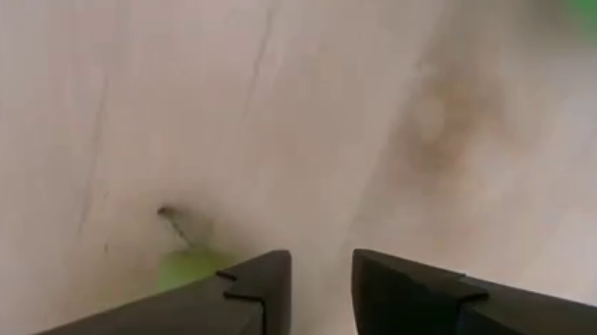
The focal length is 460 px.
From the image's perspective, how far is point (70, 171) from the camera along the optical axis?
0.511 ft

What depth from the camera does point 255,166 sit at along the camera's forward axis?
0.510ft

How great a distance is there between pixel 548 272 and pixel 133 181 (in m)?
0.153

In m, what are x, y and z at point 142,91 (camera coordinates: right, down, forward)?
(-0.051, -0.025, 0.148)

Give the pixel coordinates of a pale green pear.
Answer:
(193, 269)

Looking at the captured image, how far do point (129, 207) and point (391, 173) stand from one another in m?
0.092

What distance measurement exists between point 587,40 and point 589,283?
0.287 feet

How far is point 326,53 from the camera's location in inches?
5.71

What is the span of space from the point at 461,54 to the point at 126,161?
114 mm

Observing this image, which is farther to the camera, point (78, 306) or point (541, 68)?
point (78, 306)

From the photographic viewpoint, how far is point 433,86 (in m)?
0.148

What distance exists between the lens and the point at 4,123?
150 millimetres

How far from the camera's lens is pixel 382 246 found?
16.5 centimetres

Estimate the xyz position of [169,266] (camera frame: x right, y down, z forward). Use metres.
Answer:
(-0.048, 0.037, 0.167)

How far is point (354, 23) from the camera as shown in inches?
5.61

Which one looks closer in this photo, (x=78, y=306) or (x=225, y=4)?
(x=225, y=4)

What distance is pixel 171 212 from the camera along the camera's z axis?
161 millimetres
